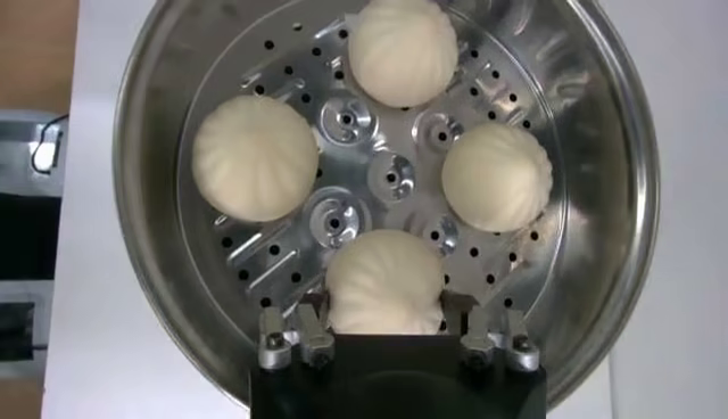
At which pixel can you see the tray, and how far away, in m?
[393, 177], 0.267 m

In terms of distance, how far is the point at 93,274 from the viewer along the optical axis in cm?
35.8

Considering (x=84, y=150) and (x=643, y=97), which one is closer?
(x=643, y=97)

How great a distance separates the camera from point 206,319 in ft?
0.703

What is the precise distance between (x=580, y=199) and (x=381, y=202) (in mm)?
138

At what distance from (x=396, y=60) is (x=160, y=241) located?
17.1cm

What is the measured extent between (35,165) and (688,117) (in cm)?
121.5

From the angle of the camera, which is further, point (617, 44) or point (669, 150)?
point (669, 150)

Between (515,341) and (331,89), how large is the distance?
197 millimetres

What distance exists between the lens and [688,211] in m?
0.483

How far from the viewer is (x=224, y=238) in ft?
0.805

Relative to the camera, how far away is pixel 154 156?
19.9cm

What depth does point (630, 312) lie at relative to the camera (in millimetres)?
207

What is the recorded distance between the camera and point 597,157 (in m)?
0.246

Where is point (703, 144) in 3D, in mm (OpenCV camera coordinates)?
(453, -90, 499)

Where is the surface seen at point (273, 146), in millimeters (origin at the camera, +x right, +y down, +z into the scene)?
(-52, -36, 205)

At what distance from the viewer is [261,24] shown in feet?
0.821

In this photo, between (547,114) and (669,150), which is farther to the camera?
(669,150)
